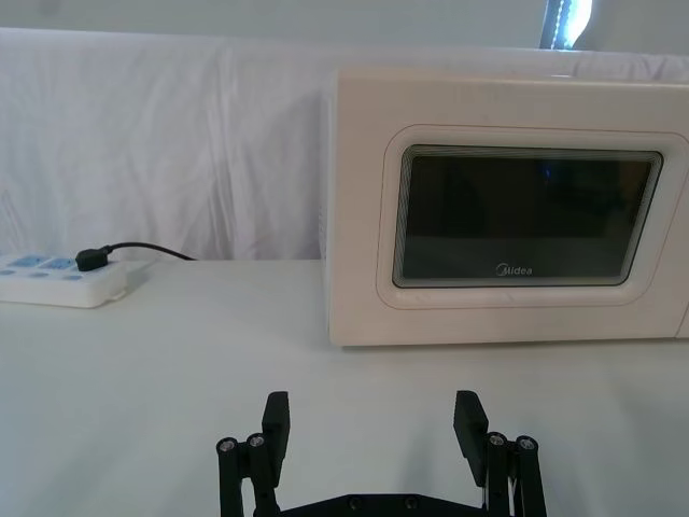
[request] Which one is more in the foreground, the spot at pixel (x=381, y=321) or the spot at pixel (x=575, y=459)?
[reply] The spot at pixel (x=575, y=459)
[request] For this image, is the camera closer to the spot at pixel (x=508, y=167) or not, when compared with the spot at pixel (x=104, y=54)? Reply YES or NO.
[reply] YES
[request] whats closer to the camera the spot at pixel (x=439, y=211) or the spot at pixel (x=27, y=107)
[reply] The spot at pixel (x=439, y=211)
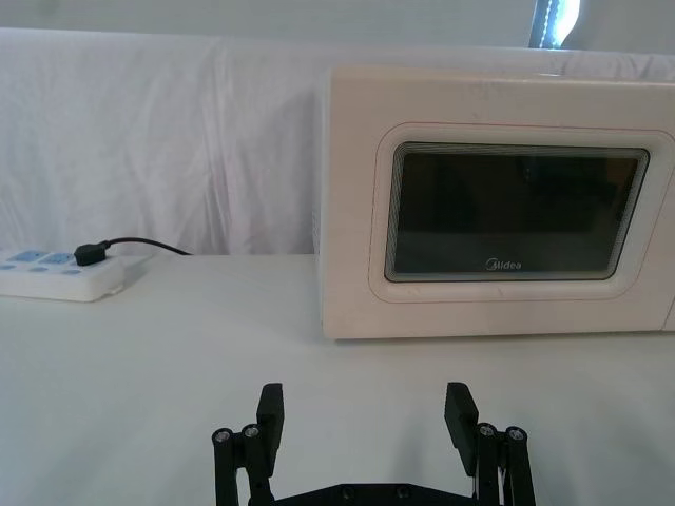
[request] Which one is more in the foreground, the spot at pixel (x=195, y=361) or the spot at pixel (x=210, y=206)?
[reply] The spot at pixel (x=195, y=361)
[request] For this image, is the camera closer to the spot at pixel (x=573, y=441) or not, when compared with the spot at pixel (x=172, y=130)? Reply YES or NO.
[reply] YES
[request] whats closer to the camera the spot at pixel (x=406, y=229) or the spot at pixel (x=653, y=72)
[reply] The spot at pixel (x=406, y=229)
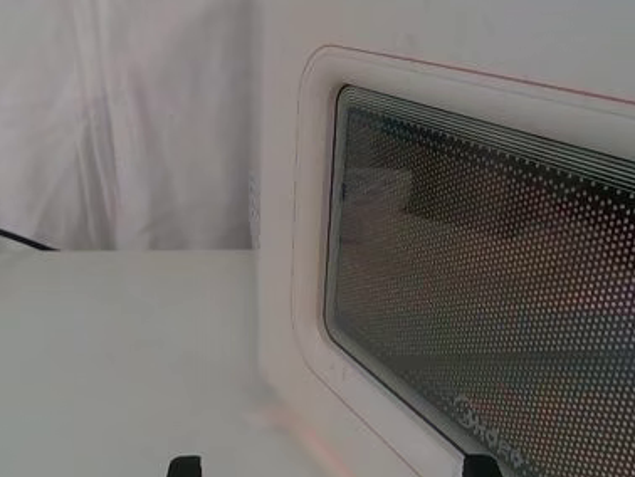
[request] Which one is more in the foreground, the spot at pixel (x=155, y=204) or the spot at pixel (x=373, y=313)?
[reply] The spot at pixel (x=373, y=313)
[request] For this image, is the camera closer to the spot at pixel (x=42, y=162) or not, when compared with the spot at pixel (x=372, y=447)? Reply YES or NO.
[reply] NO
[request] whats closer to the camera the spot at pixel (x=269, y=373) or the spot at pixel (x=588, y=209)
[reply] The spot at pixel (x=588, y=209)
